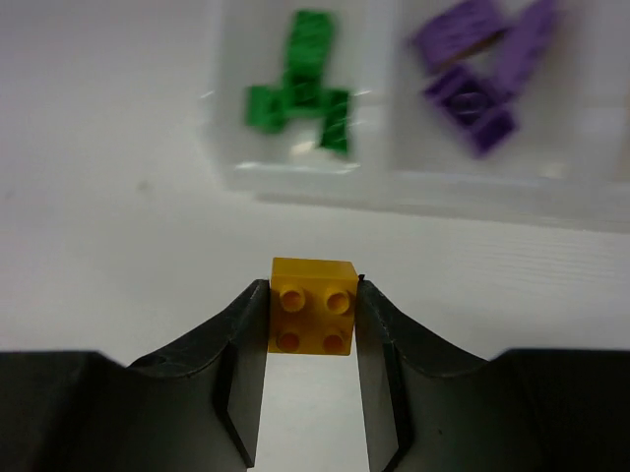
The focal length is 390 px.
Which one is farther, camera-wise: the spot at pixel (271, 51) or the spot at pixel (312, 335)? Reply in plain English. Between the spot at pixel (312, 335) and the spot at pixel (271, 51), the one that lies farther from the camera is the spot at pixel (271, 51).
Which one is farther, camera-wise: the spot at pixel (150, 196) or the spot at pixel (507, 60)? Reply in plain English. Between the spot at pixel (507, 60) and the spot at pixel (150, 196), the one that lies farther from the camera is the spot at pixel (150, 196).
Which one is farther, camera-wise: the spot at pixel (435, 226) or the spot at pixel (603, 185)? Reply in plain English. Between the spot at pixel (603, 185) and the spot at pixel (435, 226), the one that lies farther from the camera is the spot at pixel (435, 226).
Length of the straight line joining the spot at pixel (603, 185) and the spot at pixel (507, 60)? Give it in m. Reply in plain English. The Euclidean distance from the spot at pixel (603, 185) to the spot at pixel (507, 60) measures 0.099 meters.
Give me the depth of the spot at pixel (585, 127). Give it in m. Reply in plain English. The camera sees the spot at pixel (585, 127) at a depth of 0.262 meters.
Estimate how far the spot at pixel (435, 226) lies from the spot at pixel (312, 335) in the physical scene. Give it in m. Reply in plain English. The real-world distance between the spot at pixel (312, 335) and the spot at pixel (435, 226) is approximately 0.188 meters.
Tell me the distance between the spot at pixel (271, 51) and the spot at pixel (585, 127). Give it in m. Reply in plain English. The direct distance between the spot at pixel (271, 51) and the spot at pixel (585, 127) works out to 0.248 meters.
